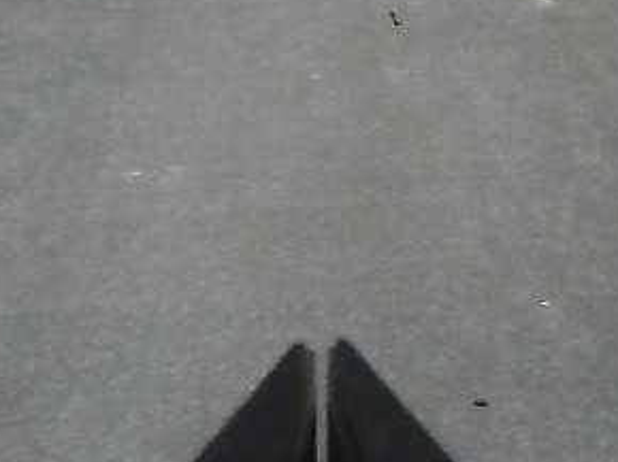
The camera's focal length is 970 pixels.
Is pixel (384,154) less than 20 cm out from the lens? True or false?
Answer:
false
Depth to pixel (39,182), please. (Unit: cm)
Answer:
36.4 cm
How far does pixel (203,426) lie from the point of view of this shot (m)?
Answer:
0.271 m
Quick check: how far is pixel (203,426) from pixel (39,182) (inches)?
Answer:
5.4 in
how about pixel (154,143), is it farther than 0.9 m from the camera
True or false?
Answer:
false
